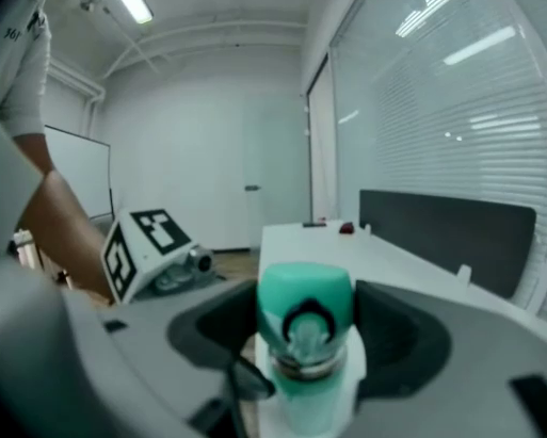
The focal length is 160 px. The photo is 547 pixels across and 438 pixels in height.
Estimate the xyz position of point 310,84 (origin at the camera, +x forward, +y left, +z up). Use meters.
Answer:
(1.665, -0.434, 1.781)

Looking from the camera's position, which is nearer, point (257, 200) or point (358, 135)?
point (358, 135)

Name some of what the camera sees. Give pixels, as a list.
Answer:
- lid (302, 293)

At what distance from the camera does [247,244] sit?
105.58 inches

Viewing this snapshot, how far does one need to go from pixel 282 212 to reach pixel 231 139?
1.367 meters

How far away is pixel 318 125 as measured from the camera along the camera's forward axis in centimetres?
211.8

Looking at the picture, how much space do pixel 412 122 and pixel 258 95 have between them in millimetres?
2173

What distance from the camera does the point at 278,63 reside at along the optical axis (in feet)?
6.564

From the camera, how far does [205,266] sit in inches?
6.99

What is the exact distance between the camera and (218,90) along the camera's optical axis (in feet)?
6.880

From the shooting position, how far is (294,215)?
7.626 ft

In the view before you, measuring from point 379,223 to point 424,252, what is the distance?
298 millimetres

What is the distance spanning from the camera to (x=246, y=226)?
8.560ft

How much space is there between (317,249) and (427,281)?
459 millimetres

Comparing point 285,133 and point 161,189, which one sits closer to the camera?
point 285,133

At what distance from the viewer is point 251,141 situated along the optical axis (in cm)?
208.4

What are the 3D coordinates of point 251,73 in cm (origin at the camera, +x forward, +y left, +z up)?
(203.9, 46.4, 235.0)
